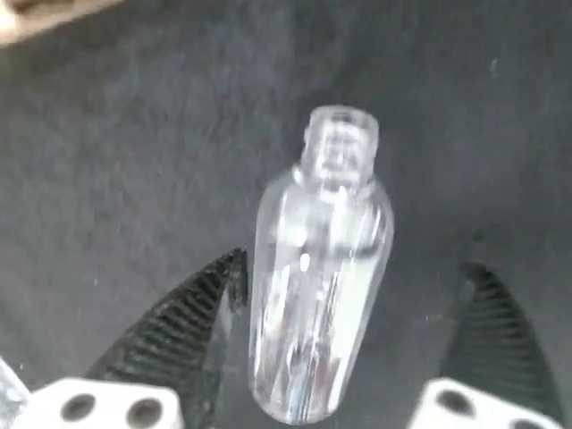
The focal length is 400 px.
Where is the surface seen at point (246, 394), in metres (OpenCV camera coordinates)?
(-0.019, 0.099, 0.217)

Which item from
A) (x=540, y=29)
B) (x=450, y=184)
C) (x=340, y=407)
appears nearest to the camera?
(x=540, y=29)

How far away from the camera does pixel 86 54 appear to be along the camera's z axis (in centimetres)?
12.2

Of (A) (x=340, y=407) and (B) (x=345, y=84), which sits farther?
(A) (x=340, y=407)

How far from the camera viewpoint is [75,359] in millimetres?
212

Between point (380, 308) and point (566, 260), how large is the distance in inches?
2.79

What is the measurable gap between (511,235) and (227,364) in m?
0.142

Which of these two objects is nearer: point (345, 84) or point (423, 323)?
point (345, 84)

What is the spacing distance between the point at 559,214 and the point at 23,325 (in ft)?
0.774

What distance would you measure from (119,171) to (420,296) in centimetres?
12.6

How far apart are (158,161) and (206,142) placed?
0.019 metres

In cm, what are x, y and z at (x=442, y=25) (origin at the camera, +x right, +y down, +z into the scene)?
(4.3, -4.9, 10.9)

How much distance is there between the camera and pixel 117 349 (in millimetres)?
90

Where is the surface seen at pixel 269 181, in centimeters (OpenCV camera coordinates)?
(-0.4, -0.9, 14.1)

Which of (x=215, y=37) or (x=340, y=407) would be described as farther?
(x=340, y=407)

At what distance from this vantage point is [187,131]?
0.133 metres

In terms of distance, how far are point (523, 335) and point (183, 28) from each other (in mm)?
117

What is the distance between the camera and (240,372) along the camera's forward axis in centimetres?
20.6

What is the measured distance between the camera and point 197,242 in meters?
0.160

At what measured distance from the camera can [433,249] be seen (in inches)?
5.98

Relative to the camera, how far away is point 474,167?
13.2 centimetres

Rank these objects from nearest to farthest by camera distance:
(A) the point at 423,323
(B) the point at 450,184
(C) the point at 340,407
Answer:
(B) the point at 450,184 → (A) the point at 423,323 → (C) the point at 340,407

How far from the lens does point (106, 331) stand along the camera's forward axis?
0.197 metres
